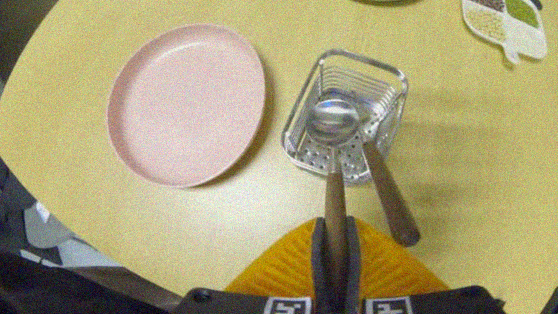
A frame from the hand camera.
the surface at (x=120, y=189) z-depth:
32.8 cm
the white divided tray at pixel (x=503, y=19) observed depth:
27.9 cm
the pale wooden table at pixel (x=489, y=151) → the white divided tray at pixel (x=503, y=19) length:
25.3 cm
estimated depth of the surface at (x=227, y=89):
32.8 cm
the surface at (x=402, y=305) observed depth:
6.6 cm
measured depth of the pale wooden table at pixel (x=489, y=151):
27.9 cm
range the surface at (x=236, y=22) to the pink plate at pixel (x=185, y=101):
14.7 cm
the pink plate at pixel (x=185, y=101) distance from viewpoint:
33.3 cm
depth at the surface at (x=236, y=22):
35.1 cm
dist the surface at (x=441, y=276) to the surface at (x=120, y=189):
40.8 cm
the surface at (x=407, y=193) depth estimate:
28.6 cm
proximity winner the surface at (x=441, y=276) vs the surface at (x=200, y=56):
the surface at (x=441, y=276)
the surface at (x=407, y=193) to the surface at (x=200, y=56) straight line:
31.9 cm
